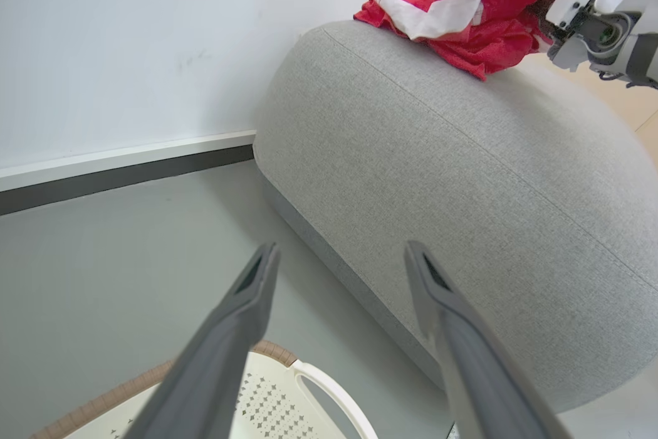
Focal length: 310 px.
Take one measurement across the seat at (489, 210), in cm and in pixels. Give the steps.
Physical size ≈ 50.5 cm
Edges: (321, 26), (637, 372)
Size in the image = √((637 − 321)² + (372 − 26)²) = 469 px
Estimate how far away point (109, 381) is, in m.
0.33
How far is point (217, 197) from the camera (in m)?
0.56
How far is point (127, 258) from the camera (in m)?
0.43
